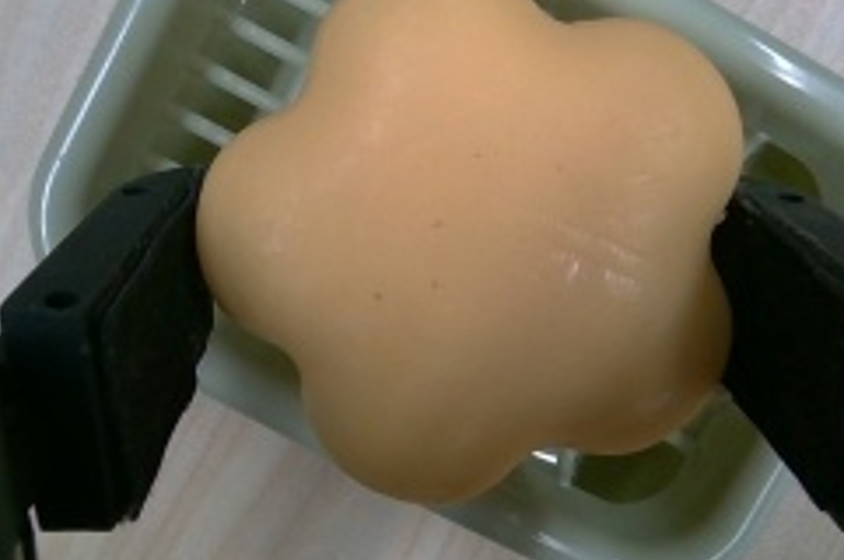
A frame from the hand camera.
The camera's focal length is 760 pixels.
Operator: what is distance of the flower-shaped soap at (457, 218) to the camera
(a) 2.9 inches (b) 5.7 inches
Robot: (a)
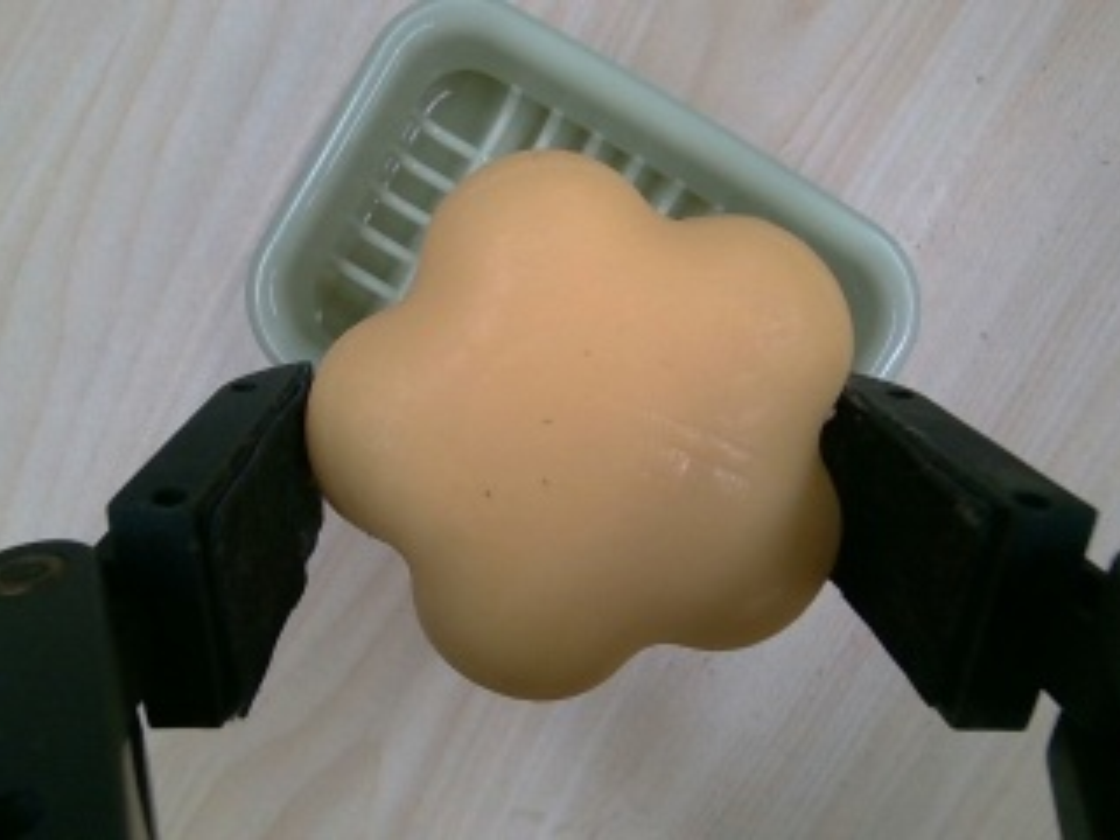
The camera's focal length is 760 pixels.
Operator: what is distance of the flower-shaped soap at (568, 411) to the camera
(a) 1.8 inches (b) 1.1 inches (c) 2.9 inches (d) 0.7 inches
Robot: (c)
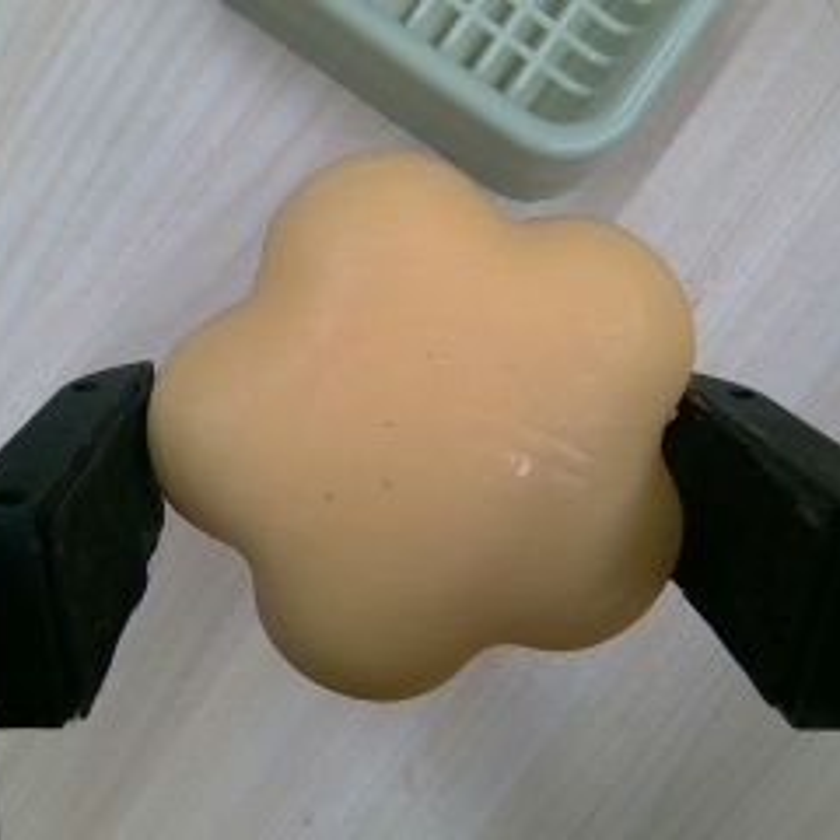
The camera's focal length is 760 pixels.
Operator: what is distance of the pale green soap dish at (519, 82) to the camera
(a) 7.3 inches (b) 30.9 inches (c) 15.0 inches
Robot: (a)
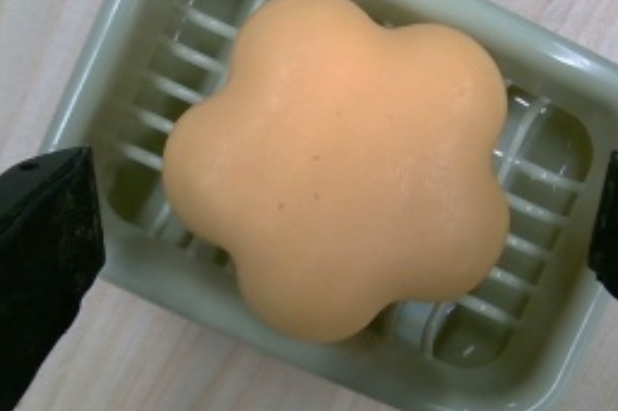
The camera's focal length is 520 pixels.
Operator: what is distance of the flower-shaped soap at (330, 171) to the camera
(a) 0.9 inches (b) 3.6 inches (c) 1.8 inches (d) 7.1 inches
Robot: (b)
